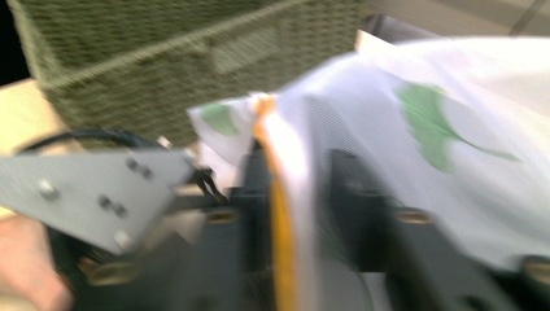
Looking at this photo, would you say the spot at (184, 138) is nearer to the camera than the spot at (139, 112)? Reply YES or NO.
NO
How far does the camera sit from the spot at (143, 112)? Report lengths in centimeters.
It's roughly 27.6cm from the lens.
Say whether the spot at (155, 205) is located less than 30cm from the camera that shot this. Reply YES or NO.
YES
